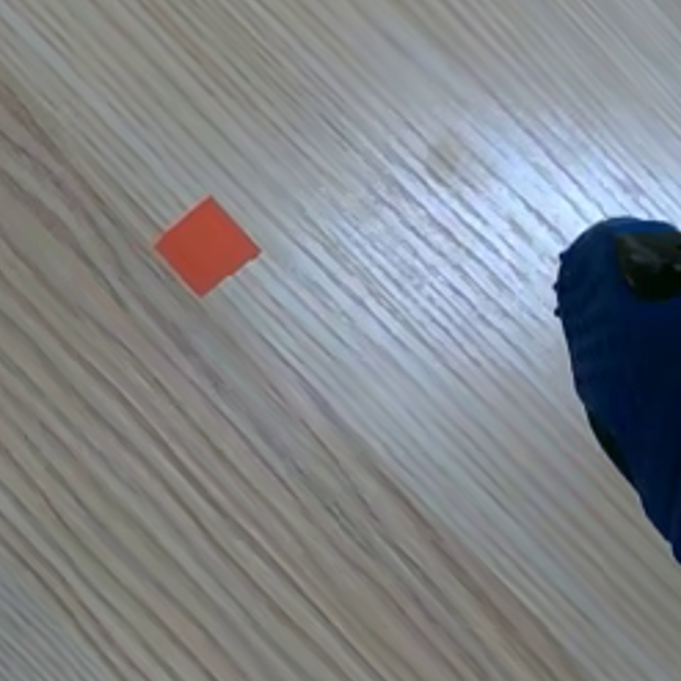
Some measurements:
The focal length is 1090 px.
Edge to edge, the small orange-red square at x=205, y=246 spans 1.9 cm.
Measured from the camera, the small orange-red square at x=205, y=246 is 27.5 cm away.
